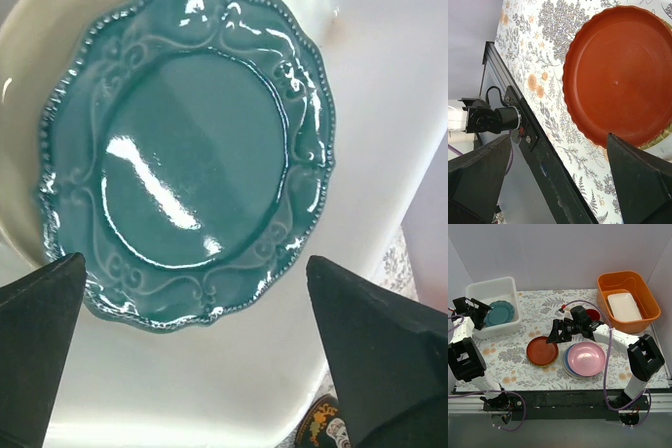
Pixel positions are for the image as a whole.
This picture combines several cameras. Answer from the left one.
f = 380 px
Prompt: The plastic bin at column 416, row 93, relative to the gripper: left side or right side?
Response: To reach the plastic bin at column 416, row 93, the hand has to go right.

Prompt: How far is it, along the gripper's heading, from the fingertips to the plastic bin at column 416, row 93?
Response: The plastic bin at column 416, row 93 lies ahead of the gripper tips, along the gripper axis, by 18.4 cm.

